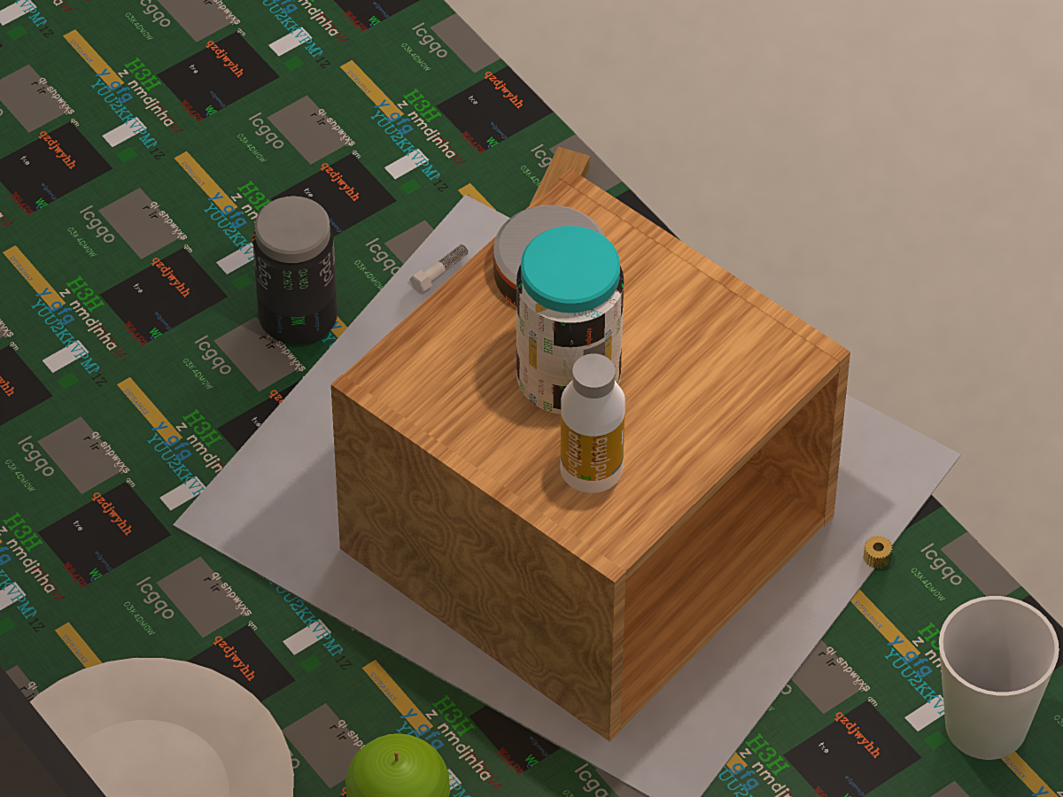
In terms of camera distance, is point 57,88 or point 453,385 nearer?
point 453,385

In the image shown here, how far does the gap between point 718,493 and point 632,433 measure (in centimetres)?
22.9

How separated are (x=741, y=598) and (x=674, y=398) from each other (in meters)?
0.21

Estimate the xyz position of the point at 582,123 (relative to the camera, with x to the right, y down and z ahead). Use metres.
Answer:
(0.053, -0.287, 4.566)

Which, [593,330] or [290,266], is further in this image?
[290,266]

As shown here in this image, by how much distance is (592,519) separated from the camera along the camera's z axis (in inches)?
123.93

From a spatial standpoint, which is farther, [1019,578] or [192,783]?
[1019,578]

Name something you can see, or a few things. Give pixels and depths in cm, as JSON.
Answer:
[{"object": "cup", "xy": [994, 673], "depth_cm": 329.4}, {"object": "bottle", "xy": [592, 426], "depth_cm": 309.8}]

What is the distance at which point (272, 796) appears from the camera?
324.1cm

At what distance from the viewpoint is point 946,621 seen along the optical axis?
10.572 feet

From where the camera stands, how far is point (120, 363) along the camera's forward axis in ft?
11.48

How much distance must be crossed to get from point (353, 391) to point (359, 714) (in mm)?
258

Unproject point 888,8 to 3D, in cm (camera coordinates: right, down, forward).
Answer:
(38.0, -41.6, 466.4)

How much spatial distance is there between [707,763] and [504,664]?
6.89 inches

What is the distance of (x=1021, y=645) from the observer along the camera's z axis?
3259mm

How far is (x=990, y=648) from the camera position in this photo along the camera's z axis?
3.27 m

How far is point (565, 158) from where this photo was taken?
361.1cm

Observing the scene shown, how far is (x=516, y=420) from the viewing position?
126.03 inches
